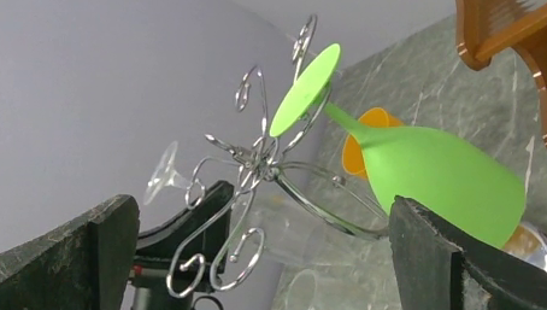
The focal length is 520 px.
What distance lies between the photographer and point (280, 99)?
1078 millimetres

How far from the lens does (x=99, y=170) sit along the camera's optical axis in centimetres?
88.8

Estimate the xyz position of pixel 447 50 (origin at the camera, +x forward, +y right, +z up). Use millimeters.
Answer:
(834, 281, 169)

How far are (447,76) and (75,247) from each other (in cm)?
77.7

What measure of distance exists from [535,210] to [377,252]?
0.26 m

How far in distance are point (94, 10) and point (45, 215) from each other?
367 mm

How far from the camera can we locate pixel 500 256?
9.6 cm

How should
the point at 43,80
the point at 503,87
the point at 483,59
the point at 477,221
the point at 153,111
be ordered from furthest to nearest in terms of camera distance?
the point at 153,111 → the point at 43,80 → the point at 503,87 → the point at 483,59 → the point at 477,221

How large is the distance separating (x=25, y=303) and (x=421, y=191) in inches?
11.47

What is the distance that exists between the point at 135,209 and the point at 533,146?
570 millimetres

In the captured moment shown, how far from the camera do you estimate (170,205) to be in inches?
36.90

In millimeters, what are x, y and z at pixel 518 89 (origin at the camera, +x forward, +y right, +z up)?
(661, 315, 83)

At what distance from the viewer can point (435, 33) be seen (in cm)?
88.4

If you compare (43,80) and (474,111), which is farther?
(43,80)

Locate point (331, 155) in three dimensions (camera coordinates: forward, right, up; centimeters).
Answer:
(101.8, 11.4, 0.0)

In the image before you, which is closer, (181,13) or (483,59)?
(483,59)

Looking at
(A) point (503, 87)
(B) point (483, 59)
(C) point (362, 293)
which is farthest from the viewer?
(C) point (362, 293)

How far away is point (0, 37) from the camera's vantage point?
850 mm

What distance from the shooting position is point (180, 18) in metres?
1.00

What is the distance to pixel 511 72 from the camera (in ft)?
2.25

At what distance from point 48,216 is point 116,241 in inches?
30.80

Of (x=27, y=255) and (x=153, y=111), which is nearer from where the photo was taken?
(x=27, y=255)

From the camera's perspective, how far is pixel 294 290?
0.92 meters
